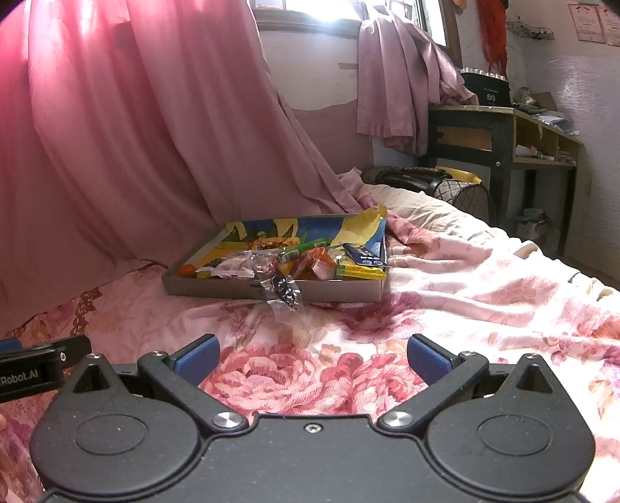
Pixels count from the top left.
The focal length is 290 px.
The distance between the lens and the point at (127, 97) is 46 cm.
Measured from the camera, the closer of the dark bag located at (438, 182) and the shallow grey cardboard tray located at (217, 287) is the shallow grey cardboard tray.
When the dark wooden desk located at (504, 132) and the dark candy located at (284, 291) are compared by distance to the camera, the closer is the dark candy.
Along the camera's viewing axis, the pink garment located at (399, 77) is 71 cm out.
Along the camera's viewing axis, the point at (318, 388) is 28 cm out.
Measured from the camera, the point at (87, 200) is 46 cm away.
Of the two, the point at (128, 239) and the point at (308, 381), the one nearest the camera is the point at (308, 381).
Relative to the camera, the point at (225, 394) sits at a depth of 27 cm.
